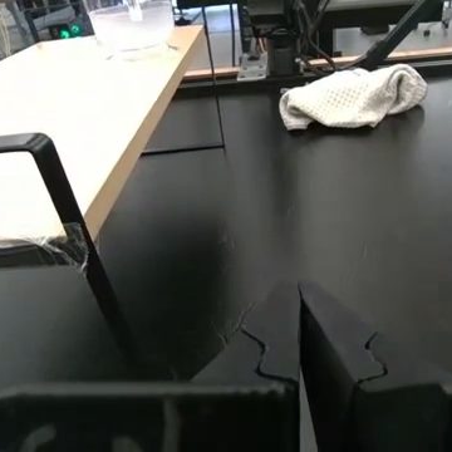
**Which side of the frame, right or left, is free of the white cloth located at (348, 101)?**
Left

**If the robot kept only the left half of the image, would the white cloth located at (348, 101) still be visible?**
No

